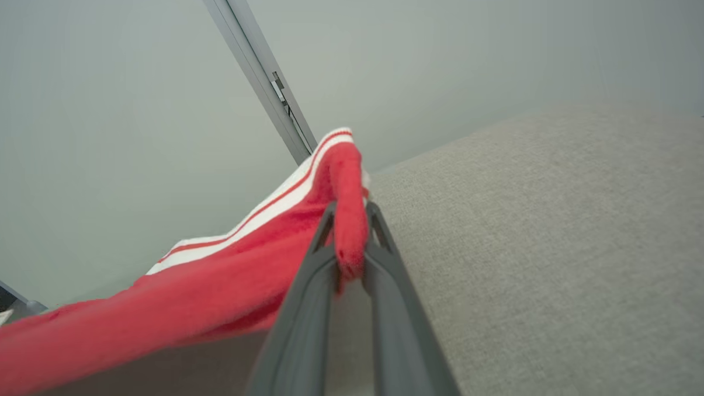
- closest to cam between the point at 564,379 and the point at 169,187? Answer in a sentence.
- The point at 564,379 is in front.
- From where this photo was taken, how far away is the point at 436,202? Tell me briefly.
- Estimated at 10.6 in.
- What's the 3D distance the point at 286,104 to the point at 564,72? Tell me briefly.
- Estimated: 22.7 in.
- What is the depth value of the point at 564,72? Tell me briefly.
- Estimated at 22.1 in.
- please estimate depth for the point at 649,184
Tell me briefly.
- Estimated at 7.7 in.
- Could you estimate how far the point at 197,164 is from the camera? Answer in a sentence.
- The point at 197,164 sits about 25.3 in away.
